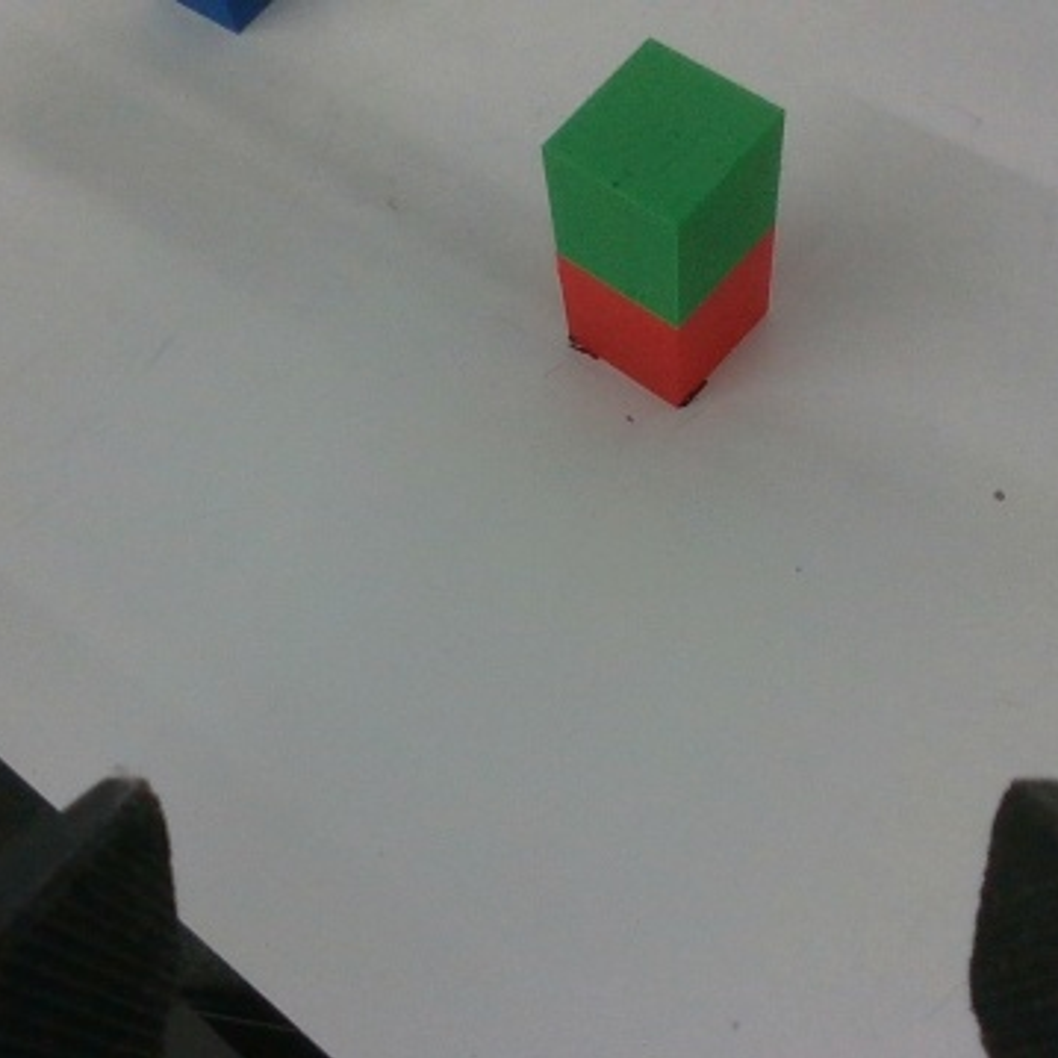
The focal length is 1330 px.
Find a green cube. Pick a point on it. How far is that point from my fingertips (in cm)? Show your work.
Where the fingertips would meet: pixel (575, 883), depth ≈ 11.9 cm
Green cube: pixel (661, 157), depth ≈ 37.7 cm
Forward = object depth - fingertip depth = 37.7 - 11.9 = 25.8 cm
Right of the fingertips ≈ 3.9 cm
Down from the fingertips ≈ -13.6 cm
Total distance = sqrt(forward^2 + right^2 + down^2) = sqrt(25.8^2 + 3.9^2 + (-13.6)^2) = 29.4 cm
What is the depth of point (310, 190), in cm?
52.2
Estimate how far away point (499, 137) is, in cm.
51.9
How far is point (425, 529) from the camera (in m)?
0.454
